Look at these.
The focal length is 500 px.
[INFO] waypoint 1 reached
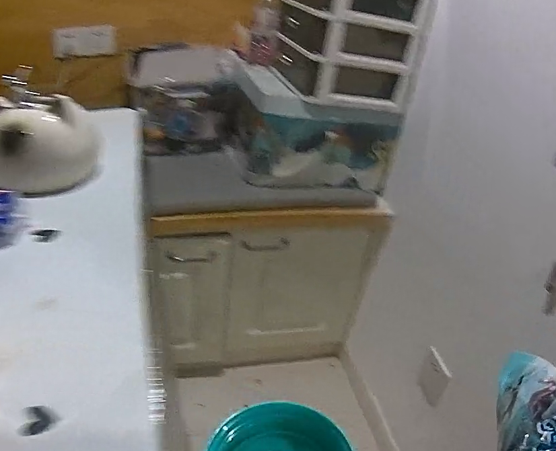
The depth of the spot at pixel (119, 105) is 57.1 inches.
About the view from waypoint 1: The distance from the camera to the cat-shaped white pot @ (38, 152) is 22.7 inches.
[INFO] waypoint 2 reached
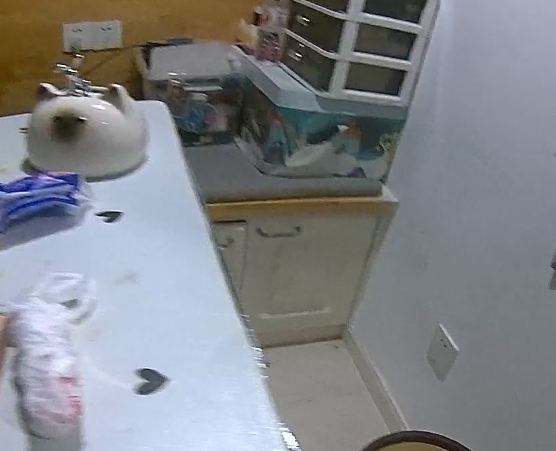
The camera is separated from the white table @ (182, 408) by 14.1 inches.
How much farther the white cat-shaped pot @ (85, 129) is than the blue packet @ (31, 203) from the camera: 3.8 inches.
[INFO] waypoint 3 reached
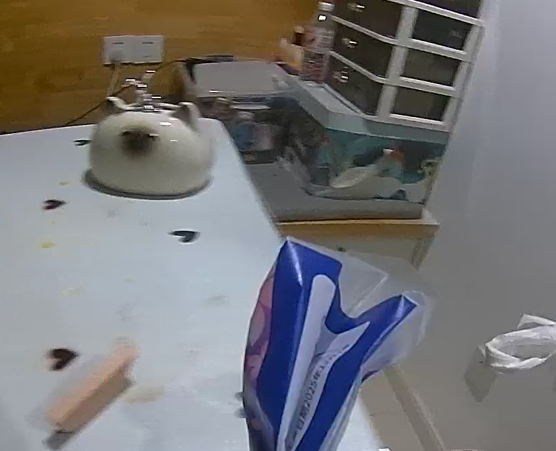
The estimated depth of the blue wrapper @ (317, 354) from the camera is 4.7 inches.
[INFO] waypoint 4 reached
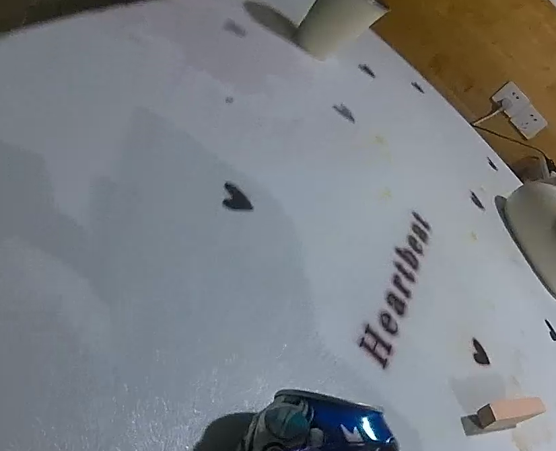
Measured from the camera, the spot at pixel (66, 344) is 8.0 inches away.
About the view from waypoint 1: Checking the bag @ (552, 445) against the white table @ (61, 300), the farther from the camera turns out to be the white table.
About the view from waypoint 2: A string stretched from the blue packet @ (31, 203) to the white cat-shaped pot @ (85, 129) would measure 5.5 inches.
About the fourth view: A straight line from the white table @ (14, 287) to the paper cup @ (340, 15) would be 19.4 inches long.
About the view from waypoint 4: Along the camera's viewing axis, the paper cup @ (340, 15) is 22.2 inches out.
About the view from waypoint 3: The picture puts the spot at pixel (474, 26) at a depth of 40.2 inches.
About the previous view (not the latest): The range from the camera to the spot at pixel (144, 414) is 14.3 inches.
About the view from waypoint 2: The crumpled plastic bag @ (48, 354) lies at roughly 12.9 inches from the camera.
